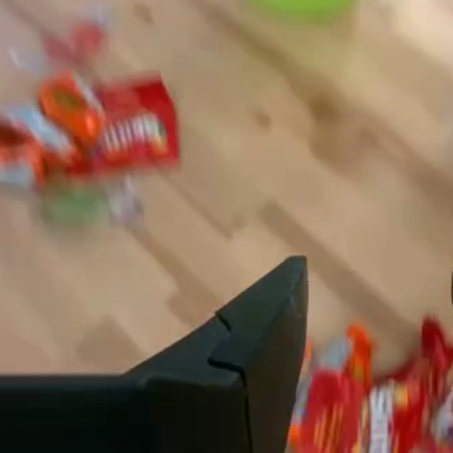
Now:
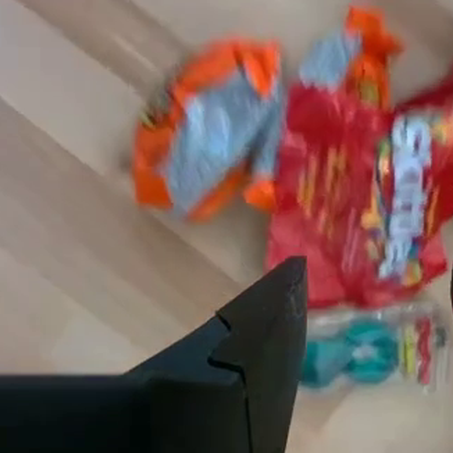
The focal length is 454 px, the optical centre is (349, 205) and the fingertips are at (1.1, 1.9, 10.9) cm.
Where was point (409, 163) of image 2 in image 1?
[380, 415]
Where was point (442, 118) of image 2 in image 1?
[400, 388]
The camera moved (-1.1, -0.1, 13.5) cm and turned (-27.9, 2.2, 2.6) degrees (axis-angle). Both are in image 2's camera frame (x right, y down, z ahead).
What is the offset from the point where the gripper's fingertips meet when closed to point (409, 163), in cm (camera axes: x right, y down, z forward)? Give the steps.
In image 1: (380, 415)
Lens distortion: small
With the camera's turn undone = (380, 415) rotated by (27.9, -2.2, -2.6) degrees = (364, 179)
Shift in x = 364 - 409 = -45 px
Pixels from centre = 364 - 349 = 15 px
Depth = (focal length * move right - pixels from centre * move ahead) / shift = (454 * (-1.1) - 15 * 13.5) / (-45) = (-499.4 - 202.5) / (-45) = -701.9 / (-45) = 15.6 cm
Right of the camera = (x - centre x) * depth / focal length = (409 - 349) * 15.6 / 454 = 2.1 cm
Down from the camera = (y - centre y) * depth / focal length = (163 - 205) * 15.6 / 454 = -1.4 cm
From the fingertips = (right, down, depth) - fingertips = (2.1, -1.4, 15.6) - (1.1, 1.9, 10.9) = (1.0, -3.3, 4.7) cm
Would the fingertips close on that exact spot? no
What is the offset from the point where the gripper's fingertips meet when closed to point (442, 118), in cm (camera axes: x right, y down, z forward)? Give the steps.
In image 1: (400, 388)
Lens distortion: small
With the camera's turn undone = (400, 388) rotated by (27.9, -2.2, -2.6) degrees = (382, 156)
Shift in x = 382 - 442 = -60 px
Pixels from centre = 382 - 349 = 33 px
Depth = (focal length * move right - pixels from centre * move ahead) / shift = (454 * (-1.1) - 33 * 13.5) / (-60) = (-499.4 - 445.5) / (-60) = -944.9 / (-60) = 15.7 cm
Right of the camera = (x - centre x) * depth / focal length = (442 - 349) * 15.7 / 454 = 3.2 cm
Down from the camera = (y - centre y) * depth / focal length = (118 - 205) * 15.7 / 454 = -3.0 cm
From the fingertips = (right, down, depth) - fingertips = (3.2, -3.0, 15.7) - (1.1, 1.9, 10.9) = (2.1, -4.9, 4.8) cm
Would the fingertips close on that exact spot? no
